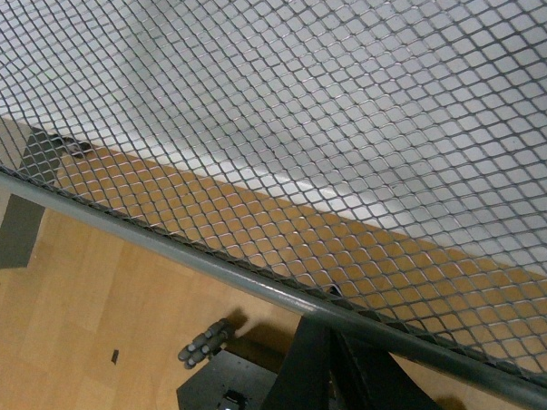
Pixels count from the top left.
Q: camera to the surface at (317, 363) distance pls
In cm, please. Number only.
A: 7.0
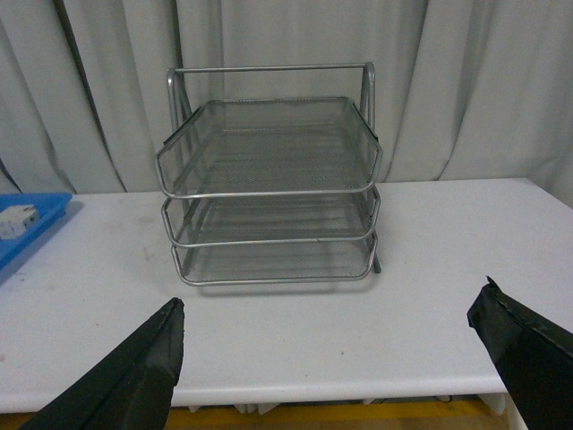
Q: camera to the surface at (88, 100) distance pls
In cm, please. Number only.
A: 66.7
